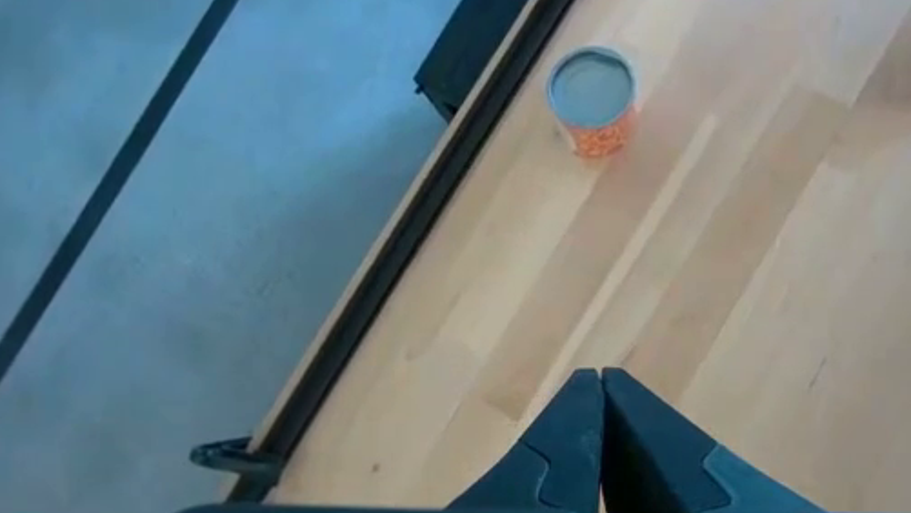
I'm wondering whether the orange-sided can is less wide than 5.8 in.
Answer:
yes
